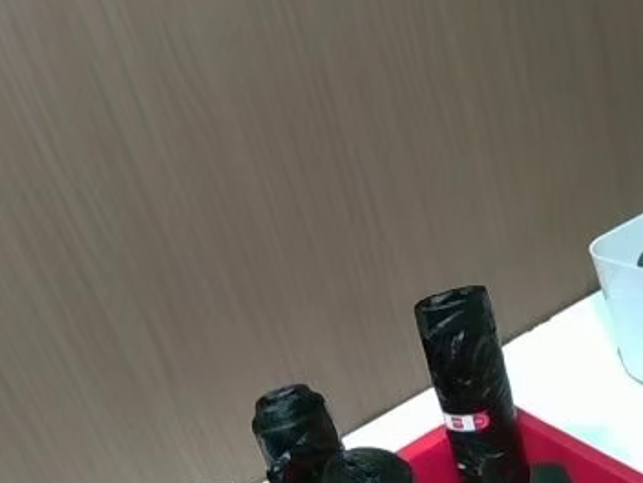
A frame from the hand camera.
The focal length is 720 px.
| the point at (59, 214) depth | 50.7 centimeters |
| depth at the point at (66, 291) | 51.4 centimeters |
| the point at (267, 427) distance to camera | 37.3 centimeters |
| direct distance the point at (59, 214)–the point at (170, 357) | 13.3 centimeters |
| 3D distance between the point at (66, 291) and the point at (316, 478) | 24.4 centimeters |
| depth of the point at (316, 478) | 37.0 centimeters |
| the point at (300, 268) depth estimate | 58.4 centimeters |
